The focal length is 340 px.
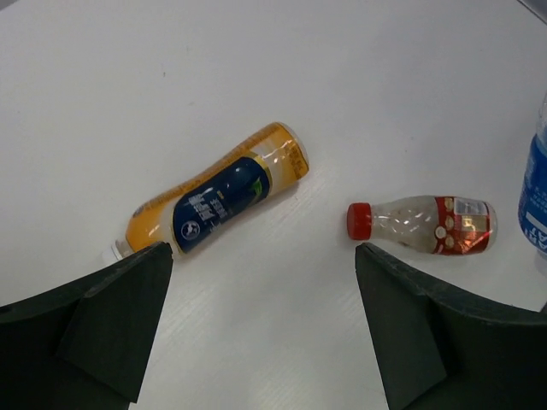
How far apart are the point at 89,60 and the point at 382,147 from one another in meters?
0.367

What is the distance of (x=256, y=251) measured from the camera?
35.9 centimetres

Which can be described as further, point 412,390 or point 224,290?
point 224,290

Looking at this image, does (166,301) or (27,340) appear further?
(166,301)

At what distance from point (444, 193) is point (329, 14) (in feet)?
0.912

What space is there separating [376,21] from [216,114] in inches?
10.08

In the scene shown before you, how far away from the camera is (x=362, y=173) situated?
1.290 feet

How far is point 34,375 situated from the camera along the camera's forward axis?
6.6cm

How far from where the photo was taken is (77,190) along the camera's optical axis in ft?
1.169

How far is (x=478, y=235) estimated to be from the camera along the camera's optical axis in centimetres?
33.7

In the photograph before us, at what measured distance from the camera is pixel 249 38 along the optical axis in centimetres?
42.3

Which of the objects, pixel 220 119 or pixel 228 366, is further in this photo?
pixel 220 119

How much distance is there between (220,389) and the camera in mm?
325

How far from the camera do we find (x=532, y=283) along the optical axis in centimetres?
38.2

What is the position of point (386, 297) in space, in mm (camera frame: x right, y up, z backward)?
(36, -28, -107)

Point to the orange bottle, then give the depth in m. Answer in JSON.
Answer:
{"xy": [214, 201], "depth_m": 0.311}

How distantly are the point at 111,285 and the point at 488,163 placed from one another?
0.452 meters

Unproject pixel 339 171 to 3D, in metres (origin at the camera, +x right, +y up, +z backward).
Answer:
(0.075, 0.045, -0.391)
